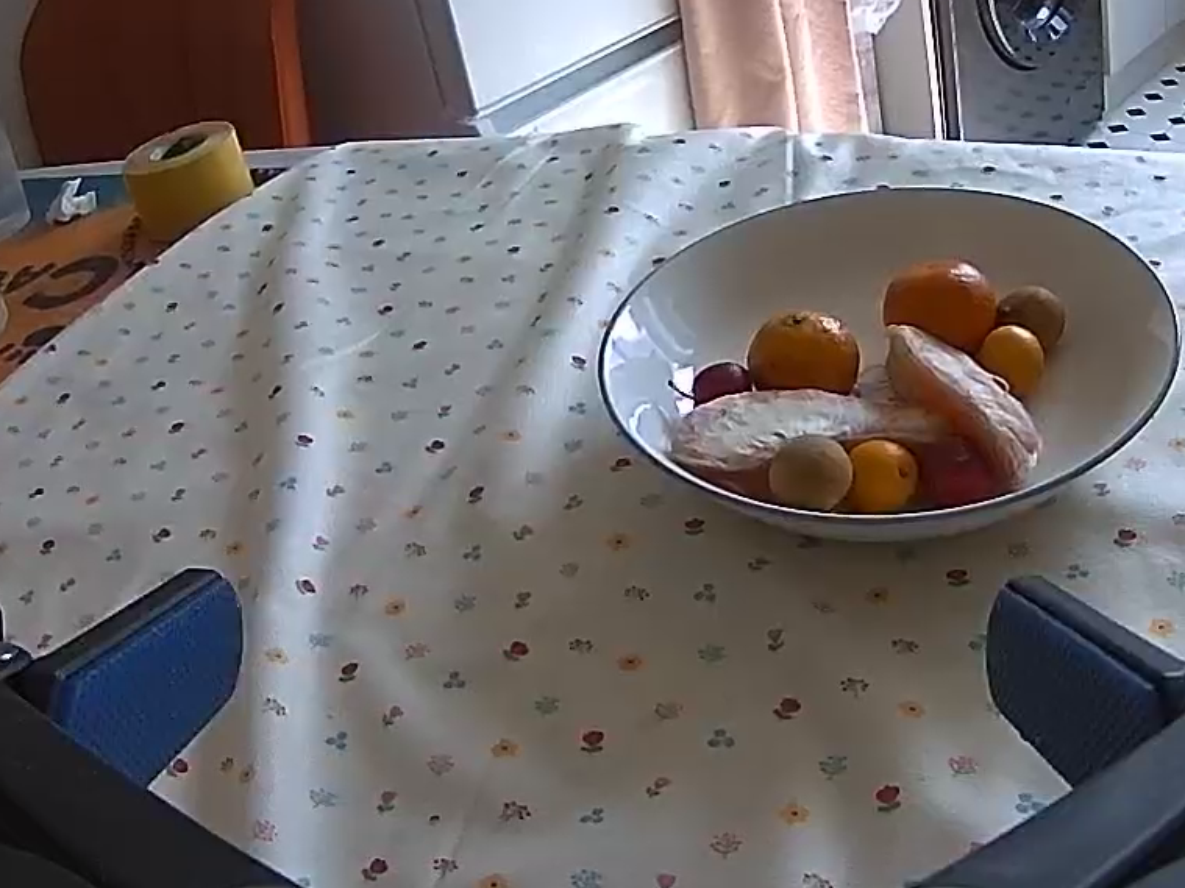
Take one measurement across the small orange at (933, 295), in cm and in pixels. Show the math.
True size ≈ 4.2 cm
Edge pixels: (890, 281), (996, 317)
Size in pixels = √((996 - 890)² + (317 - 281)²) = 112 px
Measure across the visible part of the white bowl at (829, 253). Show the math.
True size ≈ 20.5 cm
Edge pixels: (598, 365), (1176, 365)
Size in pixels = 1176 - 598 = 578 px
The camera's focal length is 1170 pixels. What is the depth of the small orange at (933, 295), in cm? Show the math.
Distance from the camera = focal length × true size / size in pixels = 1170 × 4.2 / 112 = 43.9 cm
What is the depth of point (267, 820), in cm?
30.1
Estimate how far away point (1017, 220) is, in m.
0.456
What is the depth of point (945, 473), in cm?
35.4
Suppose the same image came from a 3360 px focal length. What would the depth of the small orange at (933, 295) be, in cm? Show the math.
Distance from the camera = focal length × true size / size in pixels = 3360 × 4.2 / 112 = 126.0 cm
